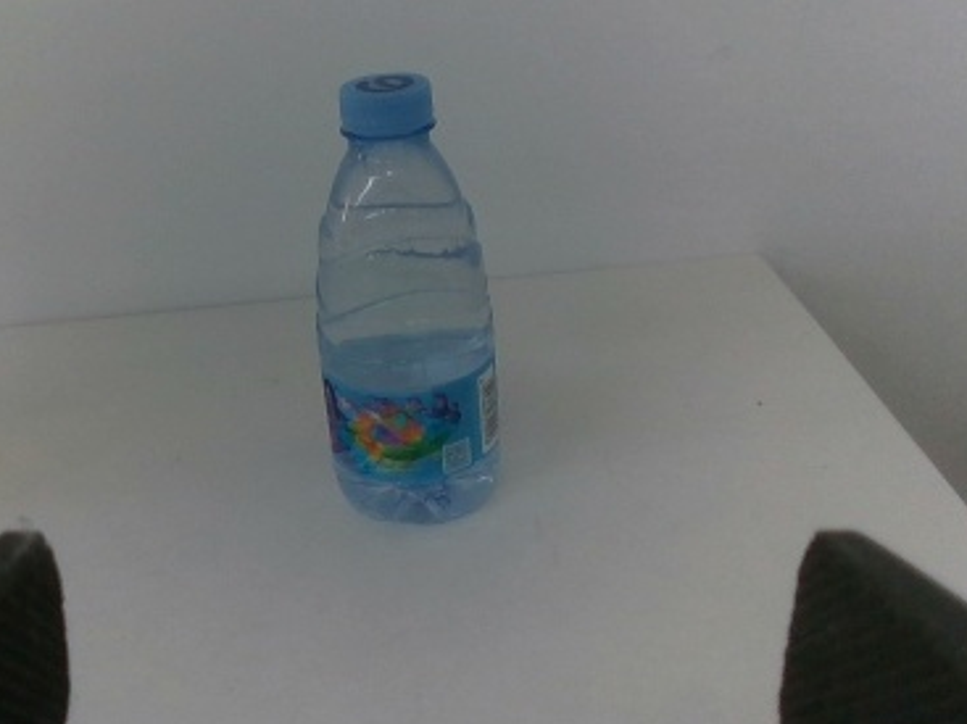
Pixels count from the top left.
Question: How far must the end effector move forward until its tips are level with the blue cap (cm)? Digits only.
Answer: 28.9

